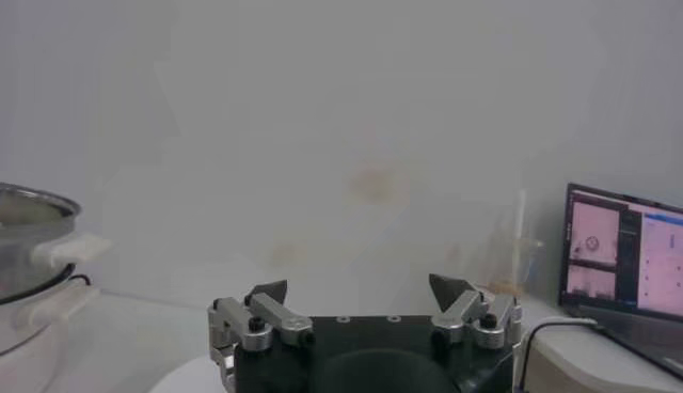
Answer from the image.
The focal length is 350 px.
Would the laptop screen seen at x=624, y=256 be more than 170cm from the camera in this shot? No
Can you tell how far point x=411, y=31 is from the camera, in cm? 68.4cm
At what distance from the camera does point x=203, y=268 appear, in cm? 70.9cm
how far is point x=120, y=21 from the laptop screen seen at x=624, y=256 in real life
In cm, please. 107.3cm
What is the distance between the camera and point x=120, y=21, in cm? 65.6cm
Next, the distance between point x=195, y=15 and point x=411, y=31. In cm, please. 41.2cm
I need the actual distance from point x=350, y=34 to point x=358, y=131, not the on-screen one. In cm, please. 18.5cm
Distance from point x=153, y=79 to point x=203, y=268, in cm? 38.4cm
